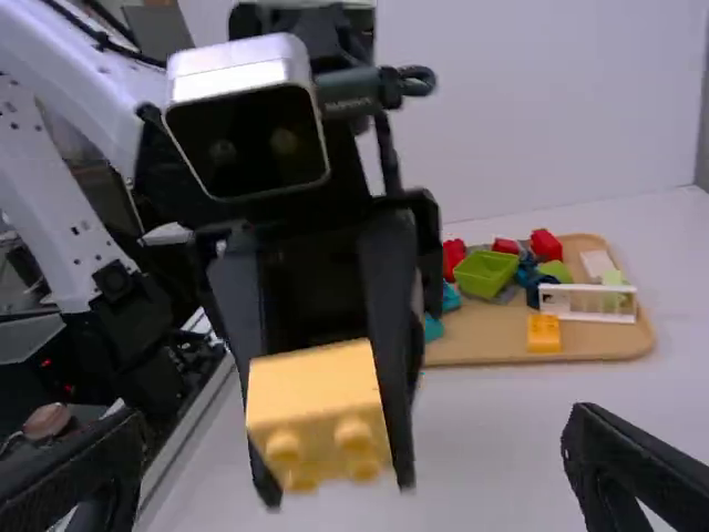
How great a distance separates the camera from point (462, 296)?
59.2 centimetres

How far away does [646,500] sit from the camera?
70 mm

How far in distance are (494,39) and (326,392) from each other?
0.715 m

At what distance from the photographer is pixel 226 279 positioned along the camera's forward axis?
0.148 metres

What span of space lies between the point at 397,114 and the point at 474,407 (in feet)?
1.692

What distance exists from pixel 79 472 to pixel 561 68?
77.7cm

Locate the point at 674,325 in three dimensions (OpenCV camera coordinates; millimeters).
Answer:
(334, 57, 452)

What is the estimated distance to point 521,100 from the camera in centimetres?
69.8

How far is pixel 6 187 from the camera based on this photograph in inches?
13.38

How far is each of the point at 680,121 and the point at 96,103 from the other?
31.10 inches

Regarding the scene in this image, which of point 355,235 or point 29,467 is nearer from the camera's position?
point 29,467

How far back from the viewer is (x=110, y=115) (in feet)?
0.811

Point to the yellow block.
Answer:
(318, 416)

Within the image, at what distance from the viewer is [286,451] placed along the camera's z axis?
0.313 ft

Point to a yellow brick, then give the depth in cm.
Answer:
(543, 334), 46.1 cm

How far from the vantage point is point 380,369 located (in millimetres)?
122

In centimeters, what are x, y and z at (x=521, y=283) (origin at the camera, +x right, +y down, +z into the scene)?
(21.7, 1.6, 56.8)

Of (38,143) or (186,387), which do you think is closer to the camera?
(38,143)

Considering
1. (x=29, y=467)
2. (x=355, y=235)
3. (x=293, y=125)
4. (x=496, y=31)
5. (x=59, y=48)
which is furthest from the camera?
(x=496, y=31)
